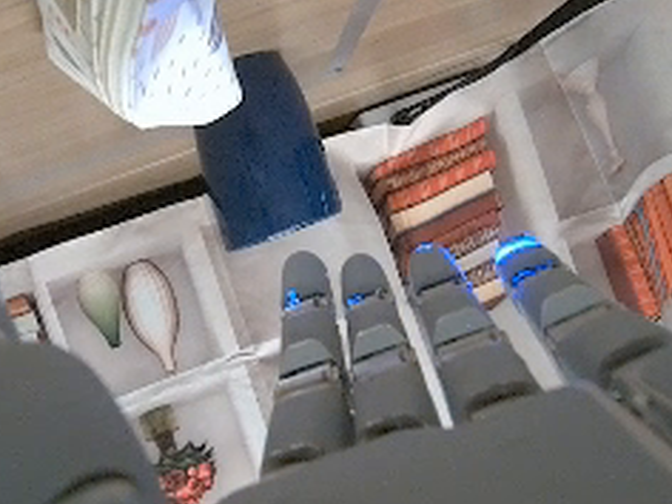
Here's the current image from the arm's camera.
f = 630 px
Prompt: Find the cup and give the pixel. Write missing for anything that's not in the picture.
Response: (266, 160)

